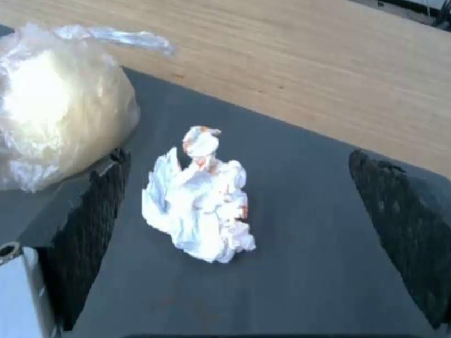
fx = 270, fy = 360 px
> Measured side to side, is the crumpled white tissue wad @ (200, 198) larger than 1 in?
yes
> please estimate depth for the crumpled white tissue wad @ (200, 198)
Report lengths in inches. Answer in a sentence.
The crumpled white tissue wad @ (200, 198) lies at roughly 6.7 in from the camera.
